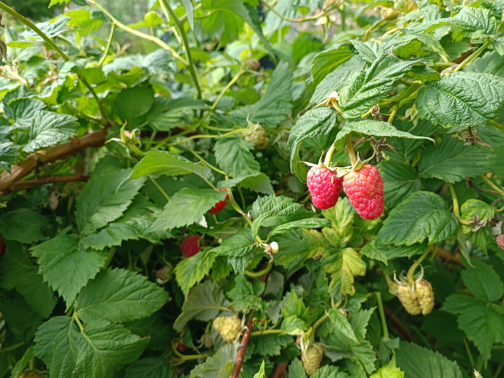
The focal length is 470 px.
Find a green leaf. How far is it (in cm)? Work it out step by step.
Position in the image: (372, 130)
Edge pixels: (339, 130), (433, 140)
Apparent span = √((433 - 339)² + (140 - 130)²) = 95 px
Real span ≈ 4.2 cm
Distance = focal length · real span / apparent span = 470 · 4.2 / 95 = 20.8 cm
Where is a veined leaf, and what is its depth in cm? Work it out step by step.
Position in the image: (119, 297)
Edge pixels: (76, 301), (166, 293)
Apparent span = √((166 - 76)² + (301 - 293)²) = 90 px
Real span ≈ 5.8 cm
Distance = focal length · real span / apparent span = 470 · 5.8 / 90 = 30.3 cm
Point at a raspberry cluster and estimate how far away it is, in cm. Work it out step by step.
Position in the image: (353, 187)
Edge pixels: (306, 181), (383, 196)
Apparent span = √((383 - 306)² + (196 - 181)²) = 78 px
Real span ≈ 3.7 cm
Distance = focal length · real span / apparent span = 470 · 3.7 / 78 = 22.3 cm
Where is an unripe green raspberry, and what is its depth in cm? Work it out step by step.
Position in the image: (424, 295)
Edge pixels: (421, 279), (427, 313)
Apparent span = √((427 - 421)² + (313 - 279)²) = 35 px
Real span ≈ 2.0 cm
Distance = focal length · real span / apparent span = 470 · 2.0 / 35 = 26.9 cm
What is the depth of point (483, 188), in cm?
28.9
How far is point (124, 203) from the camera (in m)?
0.314
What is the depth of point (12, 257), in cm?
32.2
